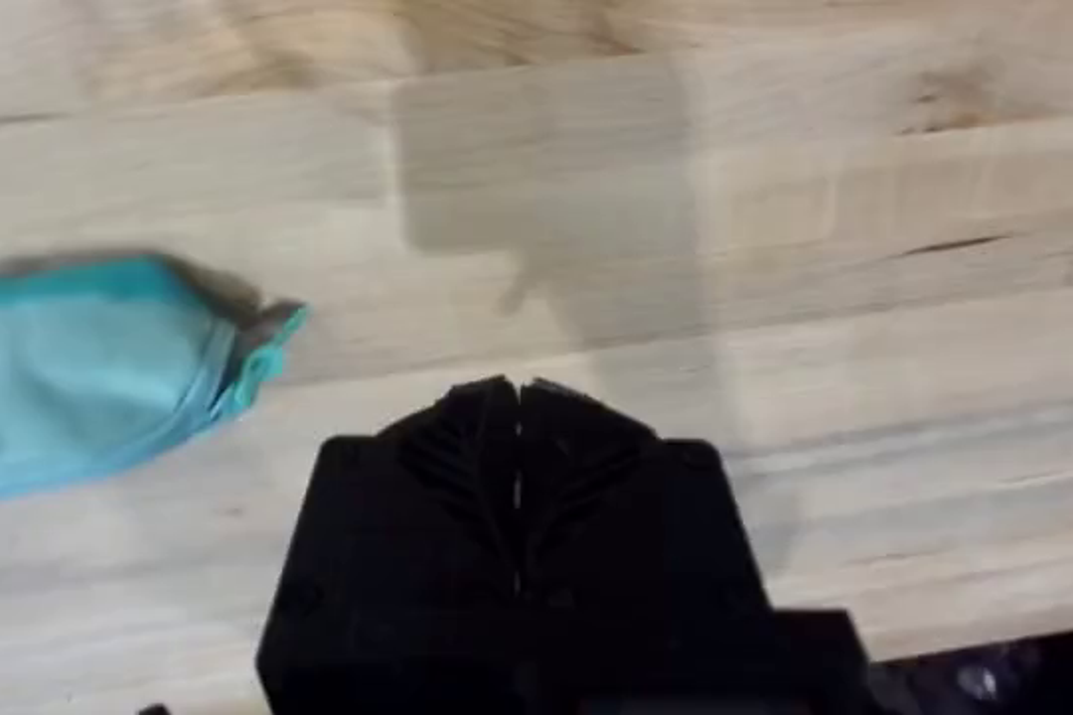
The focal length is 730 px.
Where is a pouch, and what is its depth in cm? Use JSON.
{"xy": [52, 370], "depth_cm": 26.2}
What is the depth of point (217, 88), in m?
0.269
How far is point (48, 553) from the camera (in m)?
0.380
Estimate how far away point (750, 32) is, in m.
0.283
